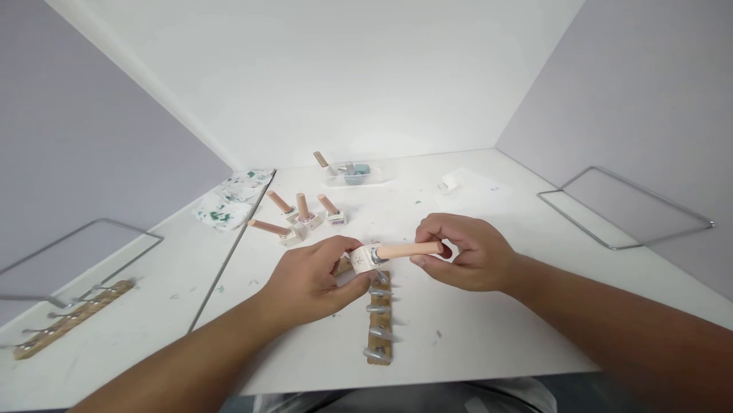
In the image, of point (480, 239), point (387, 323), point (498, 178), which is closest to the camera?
point (480, 239)

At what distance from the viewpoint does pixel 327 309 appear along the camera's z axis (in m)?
0.155

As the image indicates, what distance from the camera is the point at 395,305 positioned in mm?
223

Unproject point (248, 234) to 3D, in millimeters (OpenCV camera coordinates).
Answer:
(-222, 70, 327)

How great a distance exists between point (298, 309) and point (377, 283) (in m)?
0.112

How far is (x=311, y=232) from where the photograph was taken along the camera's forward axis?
316 millimetres

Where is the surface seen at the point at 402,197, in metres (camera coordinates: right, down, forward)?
(0.065, -0.023, 0.365)

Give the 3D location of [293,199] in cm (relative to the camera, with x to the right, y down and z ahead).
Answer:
(-16.9, -1.8, 39.4)

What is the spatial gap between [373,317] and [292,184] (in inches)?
14.64

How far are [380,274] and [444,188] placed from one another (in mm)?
260

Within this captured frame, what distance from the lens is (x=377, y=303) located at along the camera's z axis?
219 millimetres

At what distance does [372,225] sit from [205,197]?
1.147 feet

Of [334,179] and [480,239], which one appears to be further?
[334,179]

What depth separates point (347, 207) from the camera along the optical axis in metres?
0.355

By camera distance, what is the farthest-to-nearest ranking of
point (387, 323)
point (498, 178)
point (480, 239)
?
point (498, 178)
point (387, 323)
point (480, 239)

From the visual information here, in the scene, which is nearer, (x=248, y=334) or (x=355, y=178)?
(x=248, y=334)

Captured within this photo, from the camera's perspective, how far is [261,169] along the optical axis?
1.538ft

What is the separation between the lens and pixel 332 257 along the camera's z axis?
0.163 m

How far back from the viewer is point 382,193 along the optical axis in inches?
14.88

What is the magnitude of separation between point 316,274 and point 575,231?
1.248 feet

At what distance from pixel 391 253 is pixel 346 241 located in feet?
0.155

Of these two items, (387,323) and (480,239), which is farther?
(387,323)

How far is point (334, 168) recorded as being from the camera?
1.459 ft
